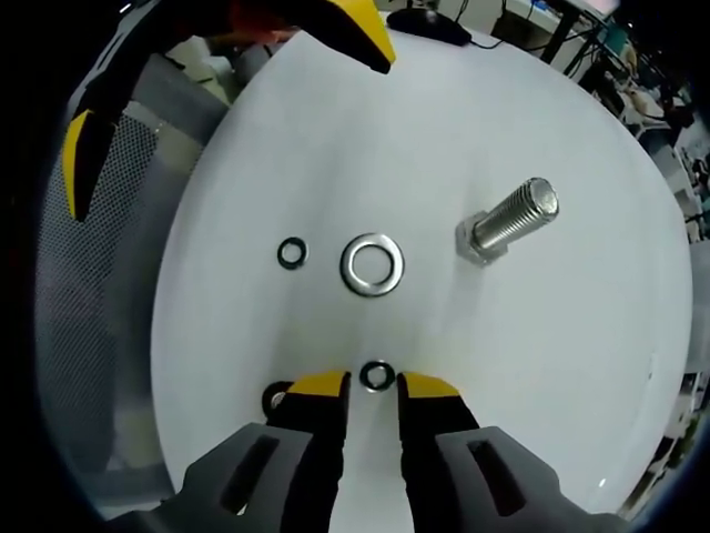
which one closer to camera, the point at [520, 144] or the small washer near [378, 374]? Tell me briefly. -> That's the small washer near [378, 374].
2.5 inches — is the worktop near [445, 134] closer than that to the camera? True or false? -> False.
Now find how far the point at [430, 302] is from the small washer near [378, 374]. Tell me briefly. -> That's roughly 1.9 inches.
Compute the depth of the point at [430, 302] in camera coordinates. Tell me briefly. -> Somewhere near 5.0 inches.
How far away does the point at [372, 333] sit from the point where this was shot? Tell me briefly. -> 4.9 inches from the camera.
